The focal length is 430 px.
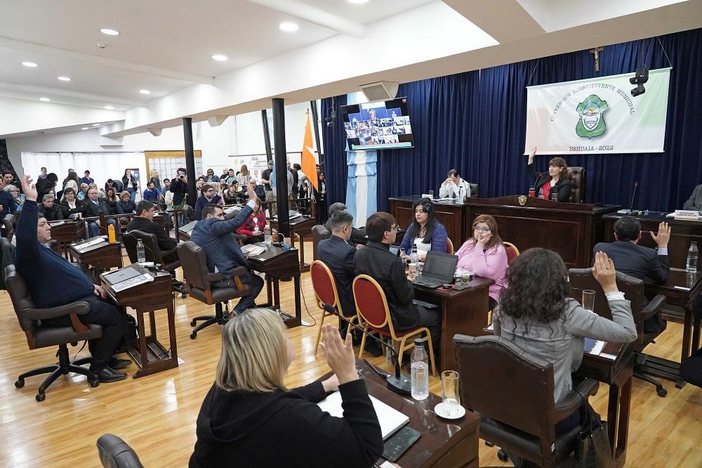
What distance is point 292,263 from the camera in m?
4.51

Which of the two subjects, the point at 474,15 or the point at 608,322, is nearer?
the point at 608,322

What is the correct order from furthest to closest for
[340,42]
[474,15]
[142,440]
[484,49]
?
[340,42]
[484,49]
[474,15]
[142,440]

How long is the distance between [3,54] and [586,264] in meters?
8.42

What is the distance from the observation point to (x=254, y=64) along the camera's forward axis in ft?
22.5

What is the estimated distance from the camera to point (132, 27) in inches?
194

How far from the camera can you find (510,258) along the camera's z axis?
4.04 meters

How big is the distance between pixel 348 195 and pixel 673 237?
6.96 meters

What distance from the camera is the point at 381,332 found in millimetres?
3250

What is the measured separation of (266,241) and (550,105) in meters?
4.92

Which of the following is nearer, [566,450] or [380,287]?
[566,450]

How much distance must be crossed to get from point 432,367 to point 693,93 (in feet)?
16.6

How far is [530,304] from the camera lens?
183cm

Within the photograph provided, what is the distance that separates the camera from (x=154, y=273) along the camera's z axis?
3.62 m

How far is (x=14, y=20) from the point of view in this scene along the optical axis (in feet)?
15.3

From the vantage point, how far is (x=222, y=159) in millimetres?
16328

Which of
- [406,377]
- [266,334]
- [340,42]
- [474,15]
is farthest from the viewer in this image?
[340,42]

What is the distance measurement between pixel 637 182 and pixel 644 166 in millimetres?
225

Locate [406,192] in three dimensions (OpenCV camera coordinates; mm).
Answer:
(1206, -887, 9391)

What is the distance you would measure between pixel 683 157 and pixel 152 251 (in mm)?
6783

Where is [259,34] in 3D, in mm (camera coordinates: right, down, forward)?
(-1117, -2426, 5297)

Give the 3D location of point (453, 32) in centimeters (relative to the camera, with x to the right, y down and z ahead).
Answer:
(100, -196, 424)
